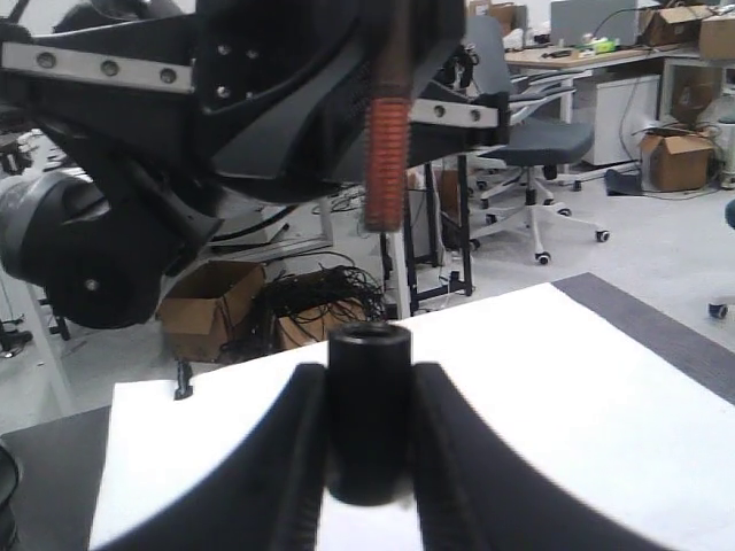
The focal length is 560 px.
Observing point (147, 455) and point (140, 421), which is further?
point (140, 421)

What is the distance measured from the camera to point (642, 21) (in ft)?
10.767

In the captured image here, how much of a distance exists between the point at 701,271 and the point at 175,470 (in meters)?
2.277

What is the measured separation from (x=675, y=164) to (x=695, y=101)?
590 millimetres

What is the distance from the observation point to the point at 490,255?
267.9 cm

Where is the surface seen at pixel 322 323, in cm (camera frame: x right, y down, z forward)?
(-16.3, 26.2, 202.8)

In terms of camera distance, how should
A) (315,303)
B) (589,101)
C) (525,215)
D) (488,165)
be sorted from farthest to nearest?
(589,101), (525,215), (488,165), (315,303)

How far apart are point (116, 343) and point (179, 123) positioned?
8.085ft

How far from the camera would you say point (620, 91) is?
10.967ft

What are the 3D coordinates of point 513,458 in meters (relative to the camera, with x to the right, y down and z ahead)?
(0.021, 0.030, 0.082)

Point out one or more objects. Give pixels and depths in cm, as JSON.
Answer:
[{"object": "sleeve", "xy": [368, 396], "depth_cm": 10.8}]

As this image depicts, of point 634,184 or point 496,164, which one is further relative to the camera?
point 634,184

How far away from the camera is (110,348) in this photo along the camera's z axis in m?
2.341

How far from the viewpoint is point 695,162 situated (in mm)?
2985

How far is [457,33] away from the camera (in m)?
0.112

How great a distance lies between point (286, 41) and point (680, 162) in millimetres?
3325

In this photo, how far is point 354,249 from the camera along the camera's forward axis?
9.589 feet

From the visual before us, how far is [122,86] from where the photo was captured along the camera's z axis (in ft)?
0.505
